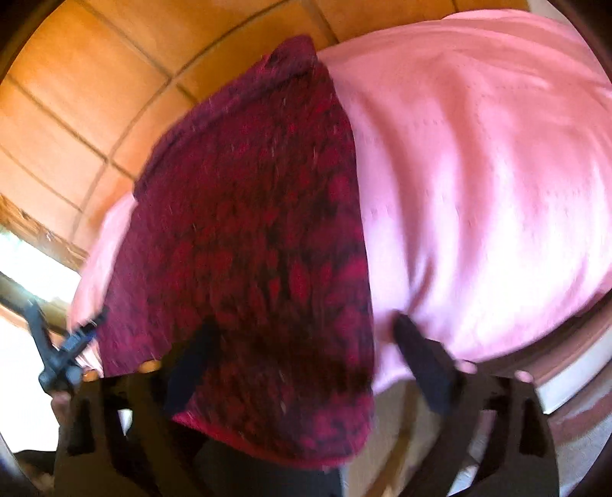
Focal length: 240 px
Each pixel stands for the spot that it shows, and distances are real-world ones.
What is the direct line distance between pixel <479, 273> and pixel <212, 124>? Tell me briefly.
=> About 337 mm.
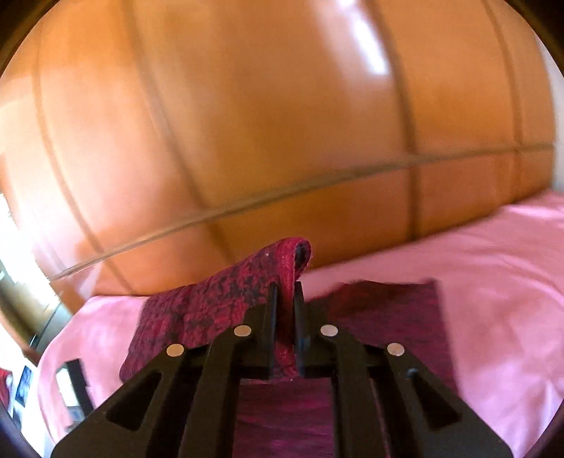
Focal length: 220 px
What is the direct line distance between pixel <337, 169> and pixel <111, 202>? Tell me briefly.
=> About 448 mm.
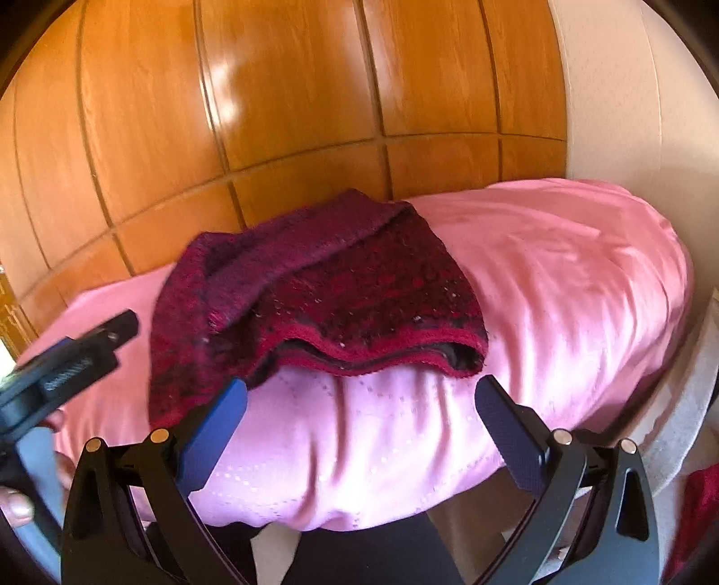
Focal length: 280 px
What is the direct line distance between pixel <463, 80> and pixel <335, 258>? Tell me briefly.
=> About 643 mm.
